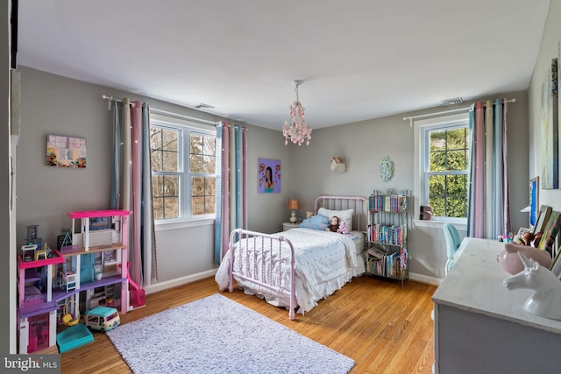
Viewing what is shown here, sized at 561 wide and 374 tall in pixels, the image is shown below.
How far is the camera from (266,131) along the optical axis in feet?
15.4

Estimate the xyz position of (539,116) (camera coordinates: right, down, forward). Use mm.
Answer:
(1940, -532, 1951)

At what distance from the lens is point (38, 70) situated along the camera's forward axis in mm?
2428

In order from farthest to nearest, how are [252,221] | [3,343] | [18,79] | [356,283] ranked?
[252,221]
[356,283]
[18,79]
[3,343]

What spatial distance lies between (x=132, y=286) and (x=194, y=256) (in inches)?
34.1

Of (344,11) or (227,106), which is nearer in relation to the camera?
(344,11)

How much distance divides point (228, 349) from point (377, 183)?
3.03 metres

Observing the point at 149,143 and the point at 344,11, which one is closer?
the point at 344,11

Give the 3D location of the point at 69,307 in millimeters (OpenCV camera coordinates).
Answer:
(-2002, 1149, 2475)

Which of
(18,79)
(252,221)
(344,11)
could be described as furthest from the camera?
(252,221)

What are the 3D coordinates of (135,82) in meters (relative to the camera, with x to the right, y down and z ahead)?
(-1.51, -1.08, 2.71)

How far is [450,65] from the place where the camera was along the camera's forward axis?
2.28 metres

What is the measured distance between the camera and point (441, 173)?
11.7 feet

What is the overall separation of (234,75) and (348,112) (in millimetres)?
1878

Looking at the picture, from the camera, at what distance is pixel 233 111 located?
372 cm

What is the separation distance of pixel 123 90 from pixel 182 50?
1360 millimetres

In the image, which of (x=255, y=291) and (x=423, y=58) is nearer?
(x=423, y=58)

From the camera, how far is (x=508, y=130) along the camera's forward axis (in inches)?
116

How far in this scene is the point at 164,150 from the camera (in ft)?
11.4

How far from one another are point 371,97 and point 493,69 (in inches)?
44.8

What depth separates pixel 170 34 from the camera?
6.04 ft

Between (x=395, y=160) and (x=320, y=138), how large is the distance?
1.42m

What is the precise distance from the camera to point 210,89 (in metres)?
2.89
